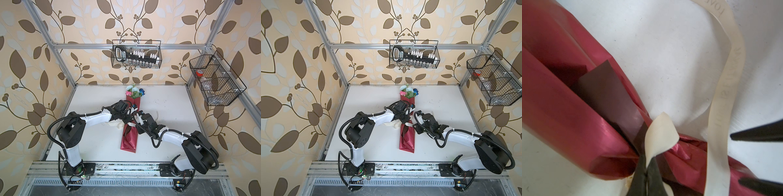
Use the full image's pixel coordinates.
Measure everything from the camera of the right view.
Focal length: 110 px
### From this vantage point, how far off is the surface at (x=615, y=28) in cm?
16.6 centimetres or so.

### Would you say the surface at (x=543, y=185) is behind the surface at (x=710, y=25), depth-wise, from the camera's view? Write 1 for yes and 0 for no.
0

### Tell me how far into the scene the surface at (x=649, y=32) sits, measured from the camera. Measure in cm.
Roughly 16.8 centimetres from the viewpoint.

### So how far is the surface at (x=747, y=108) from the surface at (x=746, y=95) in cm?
Roughly 1.7 centimetres in a straight line.

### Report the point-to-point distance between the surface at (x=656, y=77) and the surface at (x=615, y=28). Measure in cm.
Close to 9.6 centimetres.

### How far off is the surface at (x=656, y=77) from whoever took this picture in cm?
15.7 centimetres, roughly.

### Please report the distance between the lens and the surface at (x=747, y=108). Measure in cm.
About 15.8 centimetres from the camera.

